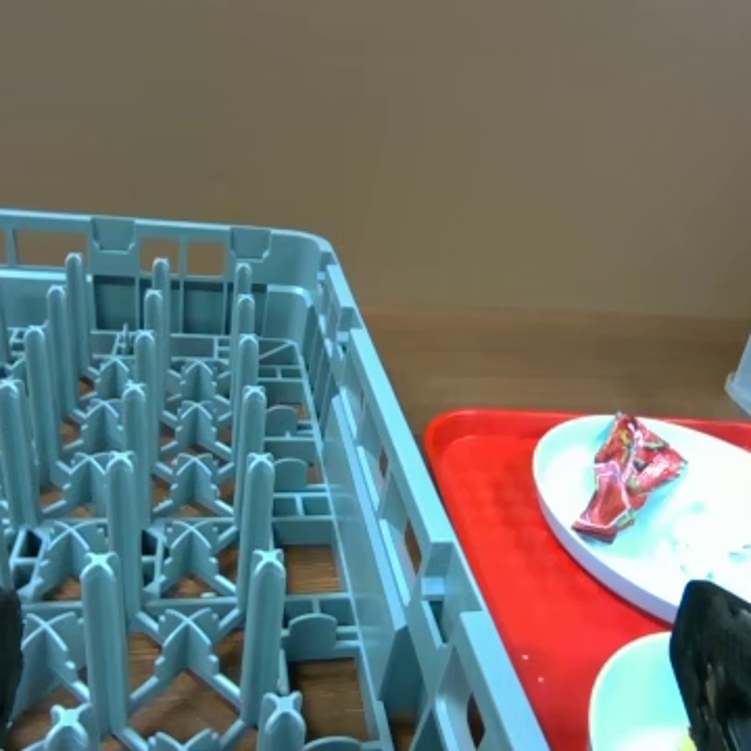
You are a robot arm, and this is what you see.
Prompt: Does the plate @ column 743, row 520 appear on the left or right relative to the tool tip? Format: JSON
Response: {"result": "right"}

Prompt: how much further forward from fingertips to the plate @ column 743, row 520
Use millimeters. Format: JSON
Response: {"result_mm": 262}

